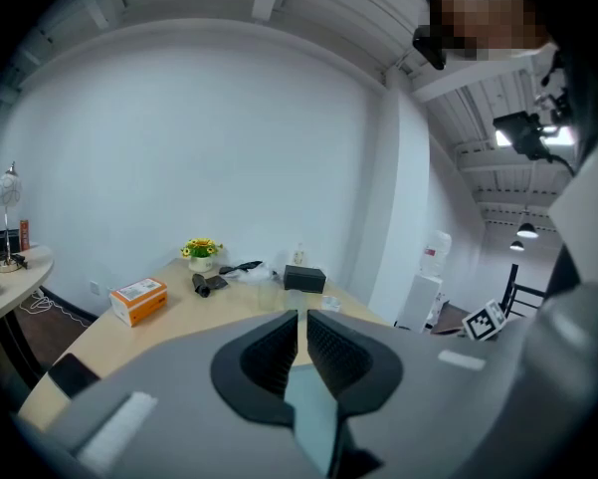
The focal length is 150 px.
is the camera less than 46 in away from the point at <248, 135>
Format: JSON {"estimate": true}
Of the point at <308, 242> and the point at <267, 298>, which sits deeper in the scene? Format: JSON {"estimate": "point at <308, 242>"}
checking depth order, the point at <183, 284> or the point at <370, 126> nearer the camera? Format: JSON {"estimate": "point at <183, 284>"}
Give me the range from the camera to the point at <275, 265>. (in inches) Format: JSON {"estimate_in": 39.8}
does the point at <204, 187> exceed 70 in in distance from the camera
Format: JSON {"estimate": false}
